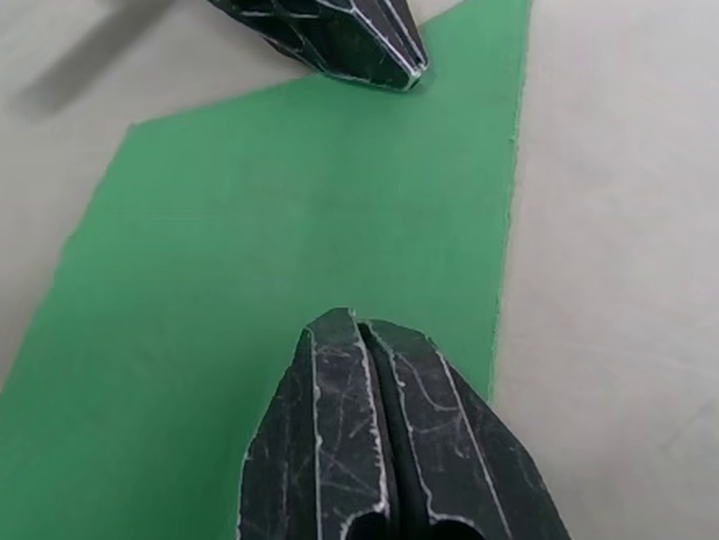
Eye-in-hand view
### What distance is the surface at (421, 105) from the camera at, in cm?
13.3

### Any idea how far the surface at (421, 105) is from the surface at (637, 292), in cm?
5.6

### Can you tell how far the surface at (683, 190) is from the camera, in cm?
11.9

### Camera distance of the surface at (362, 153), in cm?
12.8

